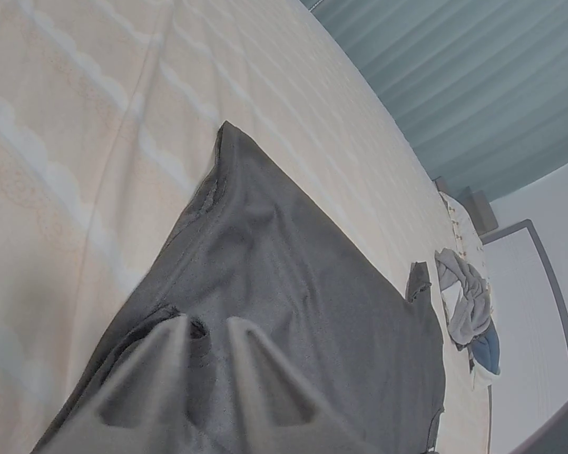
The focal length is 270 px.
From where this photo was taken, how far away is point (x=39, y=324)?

Estimated at 8.7cm.

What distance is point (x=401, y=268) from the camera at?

It's roughly 48.6cm from the lens.

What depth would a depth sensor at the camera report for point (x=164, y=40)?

I'd estimate 20.7cm.

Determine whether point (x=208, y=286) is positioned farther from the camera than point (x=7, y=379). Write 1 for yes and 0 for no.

1

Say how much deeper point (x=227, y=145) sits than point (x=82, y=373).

Around 11.4cm deeper.

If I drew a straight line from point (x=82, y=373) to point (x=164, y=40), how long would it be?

approx 27.6cm

